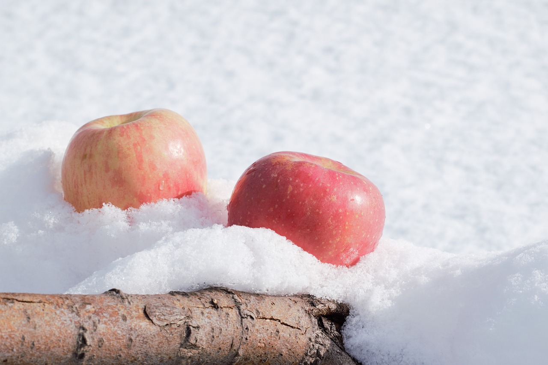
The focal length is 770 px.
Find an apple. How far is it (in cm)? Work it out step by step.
Location: (311, 205)
Edge pixels: (236, 182), (382, 228)
Size in the image = sqrt((382 - 236)**2 + (228 - 182)**2) = 153 px
Physical size ~ 8.0 cm
Depth = focal length * physical size / size in the image = 770 * 8.0 / 153 = 40.3 cm
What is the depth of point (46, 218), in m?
0.459
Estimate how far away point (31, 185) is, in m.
0.491
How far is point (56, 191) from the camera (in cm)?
49.0
